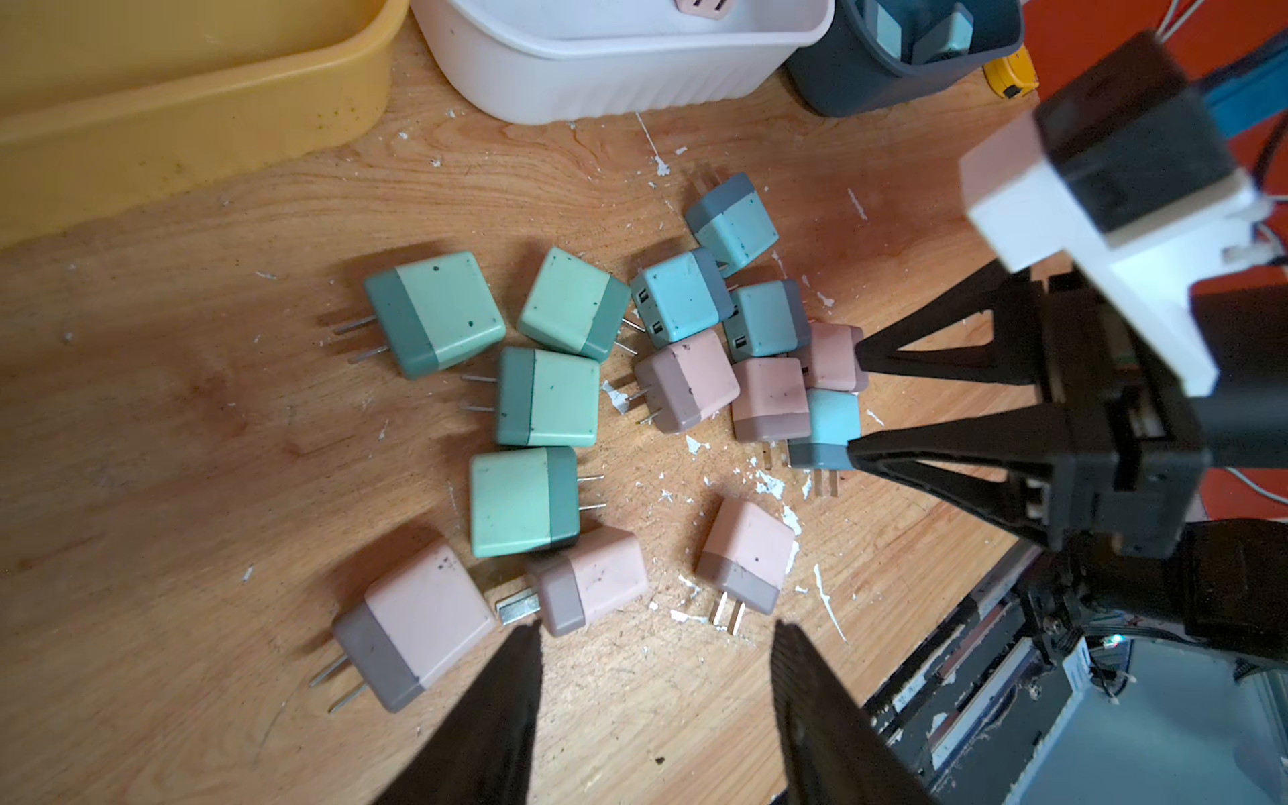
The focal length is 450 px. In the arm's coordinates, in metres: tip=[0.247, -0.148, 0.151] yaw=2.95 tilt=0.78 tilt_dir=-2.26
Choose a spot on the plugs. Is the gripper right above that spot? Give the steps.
Plugs: pixel (549, 398)
Going straight down, the gripper lands at: (546, 569)
Offset right in the image ≈ 0.000 m
Offset up in the image ≈ 0.068 m
Image right, in the arm's axes = (cos(yaw), sin(yaw)) = (cos(2.95), sin(2.95)) = (-0.982, 0.190)
Image up, in the arm's axes = (-sin(yaw), cos(yaw)) = (-0.190, -0.982)
Move = offset right × image right + offset up × image up = 0.000 × (-0.982, 0.190) + 0.068 × (-0.190, -0.982) = (-0.013, -0.067) m
Target = tip + move = (0.247, -0.148) + (-0.013, -0.067) = (0.234, -0.215) m
Length of the move = √((-0.013)² + (-0.067)²) = 0.068 m
Lined up (within 0.02 m)? 0.068 ≥ 0.02, so no
